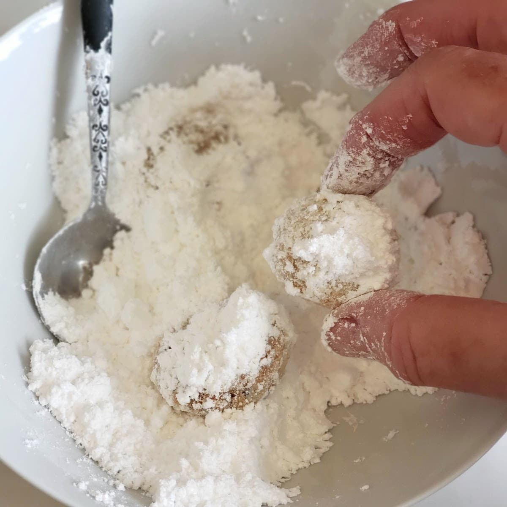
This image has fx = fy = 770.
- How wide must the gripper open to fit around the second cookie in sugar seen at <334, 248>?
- roughly 0.032 m
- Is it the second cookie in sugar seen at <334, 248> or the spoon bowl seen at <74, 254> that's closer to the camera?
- the second cookie in sugar
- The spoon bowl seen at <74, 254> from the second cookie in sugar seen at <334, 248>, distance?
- roughly 0.077 m
